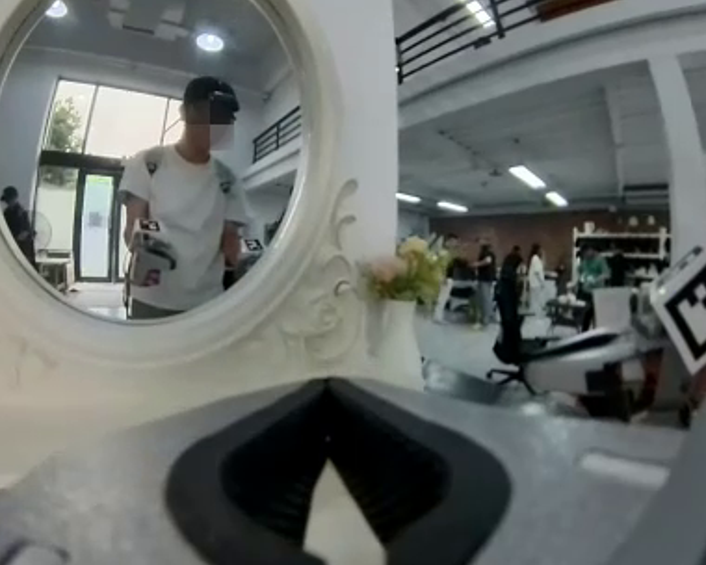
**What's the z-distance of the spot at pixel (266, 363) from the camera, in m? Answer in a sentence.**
From where the picture was taken, the spot at pixel (266, 363) is about 0.425 m away.

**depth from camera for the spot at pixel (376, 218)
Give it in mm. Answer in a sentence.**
Looking through the camera, the spot at pixel (376, 218) is about 569 mm away.

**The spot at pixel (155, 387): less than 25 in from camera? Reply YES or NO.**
YES

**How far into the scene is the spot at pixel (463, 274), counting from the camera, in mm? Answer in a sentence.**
The spot at pixel (463, 274) lies at roughly 5835 mm from the camera.

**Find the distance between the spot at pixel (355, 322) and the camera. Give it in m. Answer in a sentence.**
The z-distance from the camera to the spot at pixel (355, 322) is 0.547 m.

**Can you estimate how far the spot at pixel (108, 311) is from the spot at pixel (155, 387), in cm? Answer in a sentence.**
In the real scene, the spot at pixel (155, 387) and the spot at pixel (108, 311) are separated by 11.9 cm, point to point.

